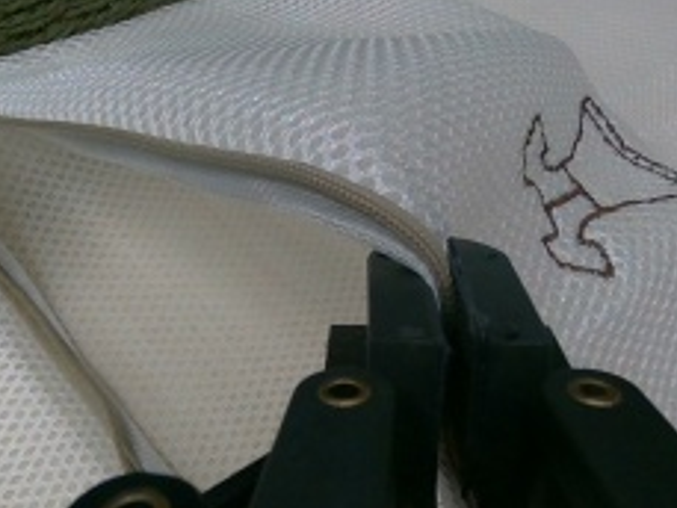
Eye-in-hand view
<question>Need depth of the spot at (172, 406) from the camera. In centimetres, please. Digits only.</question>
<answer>20.7</answer>
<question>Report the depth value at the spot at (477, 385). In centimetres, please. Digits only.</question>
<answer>7.8</answer>
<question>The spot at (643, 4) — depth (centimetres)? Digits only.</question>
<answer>30.9</answer>
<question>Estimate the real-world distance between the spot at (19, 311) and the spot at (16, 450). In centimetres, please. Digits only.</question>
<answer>4.6</answer>
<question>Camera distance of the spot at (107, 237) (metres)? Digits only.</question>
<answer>0.228</answer>
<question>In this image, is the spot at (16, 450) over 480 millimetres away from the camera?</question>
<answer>no</answer>
